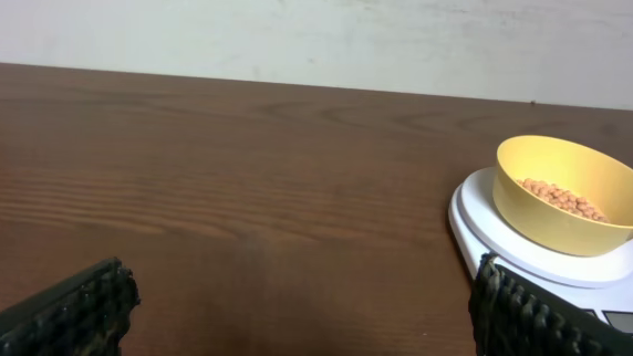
How far above or below the gripper's pointing line is the white scale @ (606, 283) in the wrist camera image? No need to be exact. Use a full sentence.
The vertical component of the white scale @ (606, 283)'s offset from the gripper axis, in the wrist image, is 13cm down.

How far is the pale yellow bowl @ (545, 158) laterally from where the fingertips are? No need to be exact. Use a full sentence.
The side-to-side move that centers the gripper on the pale yellow bowl @ (545, 158) is 22cm to the right.

How far do the fingertips need to slide left or right to match up with the white scale @ (606, 283)? No need to be exact. Use a full sentence.
Taken left-right from the claw, the white scale @ (606, 283) is located 23cm to the right.

If the gripper moves 50cm in the direction it points, is it still short of the pale yellow bowl @ (545, 158), or not?
Nope

Distance of the white scale @ (606, 283) from the lens? No need to be exact. Use a full sentence.
The distance from the camera to the white scale @ (606, 283) is 27cm.

